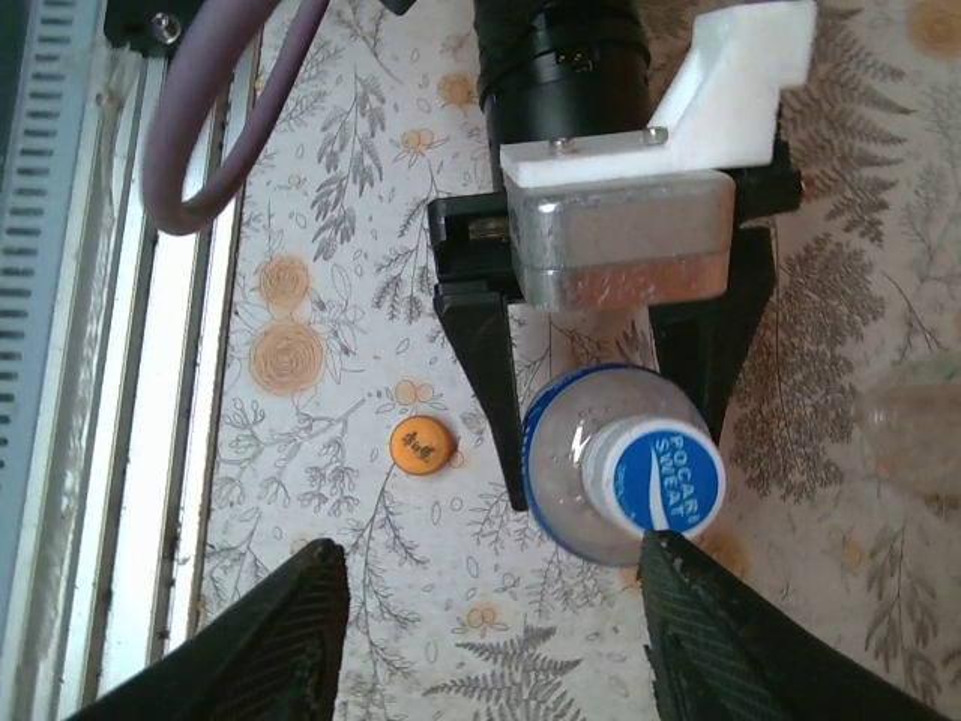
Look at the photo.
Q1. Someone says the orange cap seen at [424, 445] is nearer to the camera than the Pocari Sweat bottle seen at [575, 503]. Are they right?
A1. No.

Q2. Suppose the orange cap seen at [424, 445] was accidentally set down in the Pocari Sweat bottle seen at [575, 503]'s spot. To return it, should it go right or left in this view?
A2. Left.

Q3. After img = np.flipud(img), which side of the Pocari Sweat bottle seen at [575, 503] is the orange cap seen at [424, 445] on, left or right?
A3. Left.

